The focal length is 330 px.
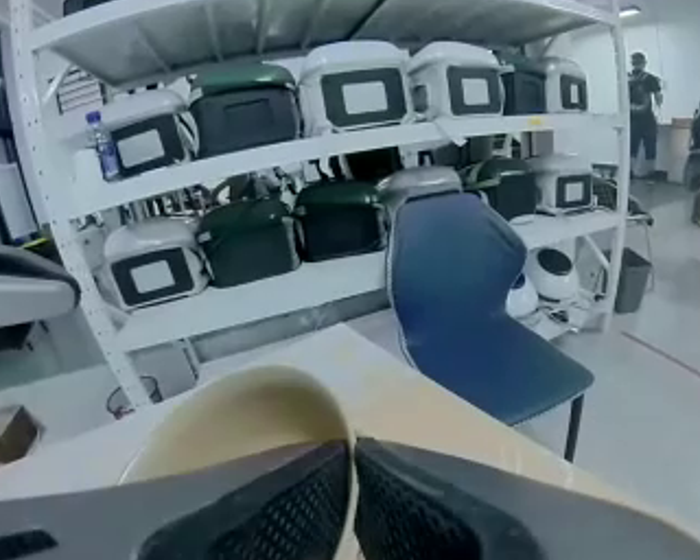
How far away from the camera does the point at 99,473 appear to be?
251 mm

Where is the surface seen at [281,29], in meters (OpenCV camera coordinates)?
(-0.238, -0.862, 0.960)

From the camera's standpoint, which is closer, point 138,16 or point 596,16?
point 138,16

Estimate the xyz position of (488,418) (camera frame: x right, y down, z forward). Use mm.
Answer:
(121, 121, 262)

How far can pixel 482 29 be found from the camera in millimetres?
1156

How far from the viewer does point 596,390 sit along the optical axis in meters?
1.194

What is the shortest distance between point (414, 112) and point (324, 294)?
0.587 m

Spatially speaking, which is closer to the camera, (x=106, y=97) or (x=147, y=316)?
(x=147, y=316)

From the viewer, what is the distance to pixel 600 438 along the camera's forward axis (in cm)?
99.9

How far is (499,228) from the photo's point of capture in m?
0.943

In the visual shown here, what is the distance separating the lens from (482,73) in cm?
89.1

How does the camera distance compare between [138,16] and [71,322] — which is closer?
[138,16]

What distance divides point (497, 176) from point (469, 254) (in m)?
0.459

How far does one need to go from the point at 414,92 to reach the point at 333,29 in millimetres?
480

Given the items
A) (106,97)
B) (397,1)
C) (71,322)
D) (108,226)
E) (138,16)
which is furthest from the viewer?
(108,226)

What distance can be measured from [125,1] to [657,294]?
2.801m

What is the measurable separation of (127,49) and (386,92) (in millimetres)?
784

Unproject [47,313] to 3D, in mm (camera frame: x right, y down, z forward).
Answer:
(-222, 25, 192)

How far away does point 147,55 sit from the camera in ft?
2.820

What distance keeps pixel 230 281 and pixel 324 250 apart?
0.322 metres

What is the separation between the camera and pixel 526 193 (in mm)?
1254

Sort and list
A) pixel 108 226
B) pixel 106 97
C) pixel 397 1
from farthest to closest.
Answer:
pixel 108 226 > pixel 106 97 > pixel 397 1

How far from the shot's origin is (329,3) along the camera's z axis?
2.674 feet
